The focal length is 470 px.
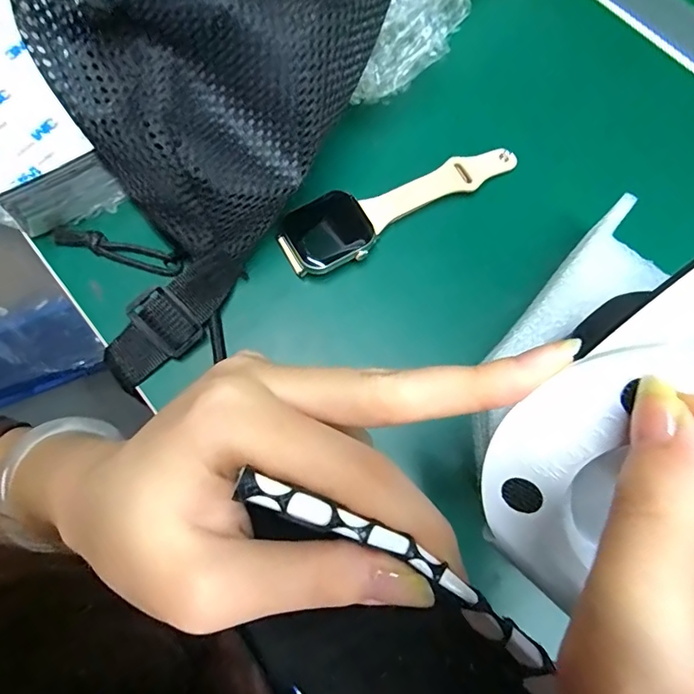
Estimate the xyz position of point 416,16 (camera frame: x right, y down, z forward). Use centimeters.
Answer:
(3.4, -16.4, 23.3)

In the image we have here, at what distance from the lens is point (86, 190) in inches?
8.96

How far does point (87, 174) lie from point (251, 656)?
293 millimetres

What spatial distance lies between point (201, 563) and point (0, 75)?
245 mm

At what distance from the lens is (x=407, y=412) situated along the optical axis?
4.47 inches

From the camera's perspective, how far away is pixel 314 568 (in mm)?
109

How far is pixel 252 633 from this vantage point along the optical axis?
0.992 feet

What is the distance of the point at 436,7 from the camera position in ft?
0.760

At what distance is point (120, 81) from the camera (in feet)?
0.559

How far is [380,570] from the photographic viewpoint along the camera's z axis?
0.110 meters

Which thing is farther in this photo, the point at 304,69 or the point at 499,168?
the point at 499,168

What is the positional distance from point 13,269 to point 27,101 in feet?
3.602

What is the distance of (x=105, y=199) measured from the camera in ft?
0.791

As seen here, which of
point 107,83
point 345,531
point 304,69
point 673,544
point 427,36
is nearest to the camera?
point 673,544

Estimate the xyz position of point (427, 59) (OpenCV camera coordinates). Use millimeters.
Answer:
(40, -143, 233)

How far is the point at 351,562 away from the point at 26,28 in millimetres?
196

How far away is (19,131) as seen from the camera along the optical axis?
0.212 meters

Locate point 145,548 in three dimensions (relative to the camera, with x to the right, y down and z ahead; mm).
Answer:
(-47, 47, 110)

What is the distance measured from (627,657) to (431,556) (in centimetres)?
4.2

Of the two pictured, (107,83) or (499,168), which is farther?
(499,168)

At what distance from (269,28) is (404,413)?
0.584ft

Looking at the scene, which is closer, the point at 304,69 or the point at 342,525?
the point at 342,525

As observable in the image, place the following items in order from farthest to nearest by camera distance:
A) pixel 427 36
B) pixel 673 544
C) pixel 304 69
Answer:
1. pixel 427 36
2. pixel 304 69
3. pixel 673 544
